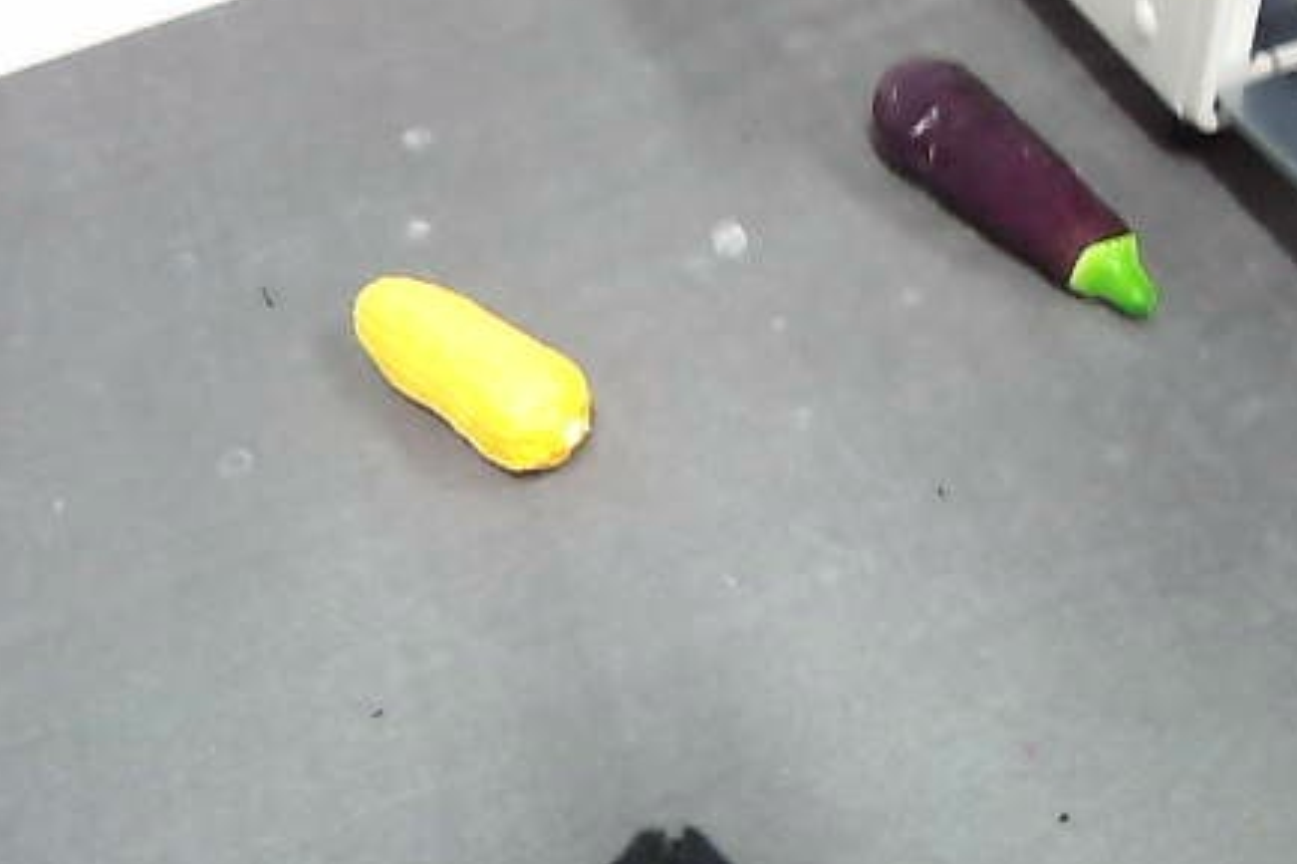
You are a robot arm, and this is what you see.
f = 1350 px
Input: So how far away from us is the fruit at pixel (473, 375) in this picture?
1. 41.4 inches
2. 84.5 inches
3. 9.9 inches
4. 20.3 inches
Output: 4. 20.3 inches
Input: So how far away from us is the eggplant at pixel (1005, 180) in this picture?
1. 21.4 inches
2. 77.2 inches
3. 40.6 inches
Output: 1. 21.4 inches
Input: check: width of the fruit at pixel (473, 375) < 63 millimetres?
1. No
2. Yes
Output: 2. Yes
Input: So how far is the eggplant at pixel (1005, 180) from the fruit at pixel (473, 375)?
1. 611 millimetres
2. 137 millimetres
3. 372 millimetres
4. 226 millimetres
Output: 4. 226 millimetres
